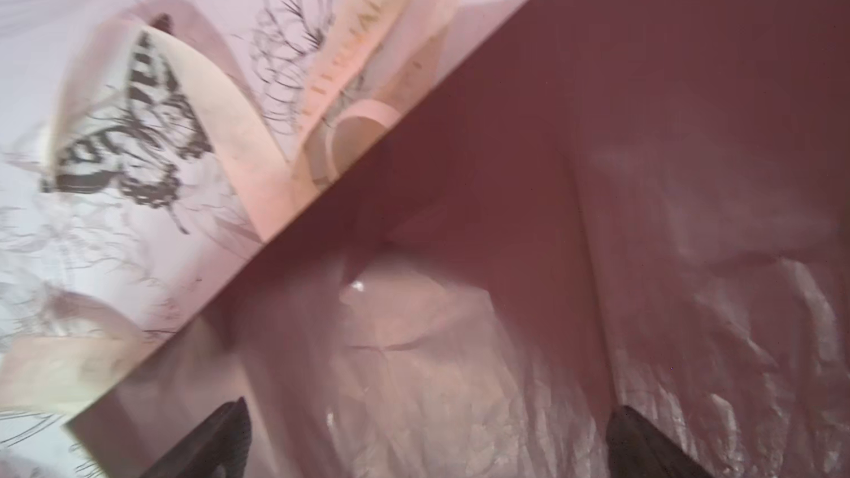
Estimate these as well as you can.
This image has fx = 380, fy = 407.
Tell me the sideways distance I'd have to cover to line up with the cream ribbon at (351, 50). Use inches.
left: 1.2 inches

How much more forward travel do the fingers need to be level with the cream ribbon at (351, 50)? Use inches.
4.8 inches

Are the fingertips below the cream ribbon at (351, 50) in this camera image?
yes

